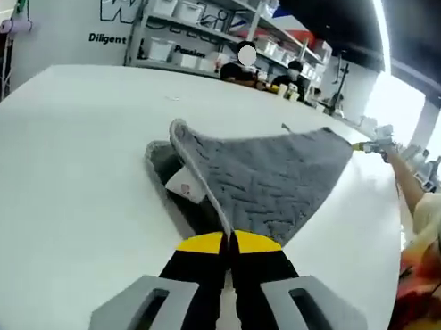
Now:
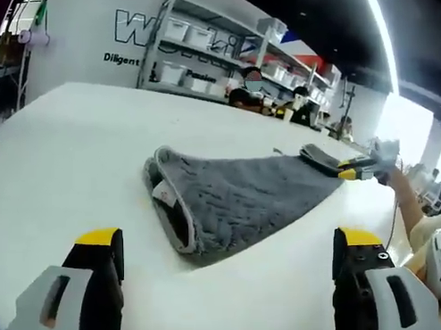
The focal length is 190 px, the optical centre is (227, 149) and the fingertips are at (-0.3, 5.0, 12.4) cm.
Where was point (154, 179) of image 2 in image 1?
[165, 168]
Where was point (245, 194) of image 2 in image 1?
[270, 182]
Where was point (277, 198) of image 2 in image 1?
[299, 183]
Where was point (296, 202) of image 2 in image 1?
[318, 187]
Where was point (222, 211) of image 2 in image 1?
[250, 205]
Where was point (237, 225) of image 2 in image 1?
[272, 222]
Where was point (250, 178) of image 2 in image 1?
[268, 162]
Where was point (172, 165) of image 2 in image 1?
[187, 145]
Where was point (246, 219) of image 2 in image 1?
[279, 213]
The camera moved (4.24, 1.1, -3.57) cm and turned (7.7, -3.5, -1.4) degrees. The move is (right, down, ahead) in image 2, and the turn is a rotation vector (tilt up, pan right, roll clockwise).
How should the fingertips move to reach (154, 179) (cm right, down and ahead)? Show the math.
In image 1: (165, 168)
Lens distortion: too large to triangulate
Estimated depth ≈ 21.9 cm
Right of the camera ≈ -8.9 cm
Down from the camera ≈ 3.8 cm
Offset = (right, down, depth) − fingertips = (-8.9, 3.8, 21.9) − (-0.3, 5.0, 12.4) = (-8.6, -1.2, 9.5) cm
Between the fingers? no
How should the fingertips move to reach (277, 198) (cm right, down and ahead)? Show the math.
In image 1: (299, 183)
Lens distortion: too large to triangulate
Estimated depth ≈ 27.3 cm
Right of the camera ≈ 7.5 cm
Down from the camera ≈ 7.5 cm
Offset = (right, down, depth) − fingertips = (7.5, 7.5, 27.3) − (-0.3, 5.0, 12.4) = (7.8, 2.5, 14.9) cm
Between the fingers? no
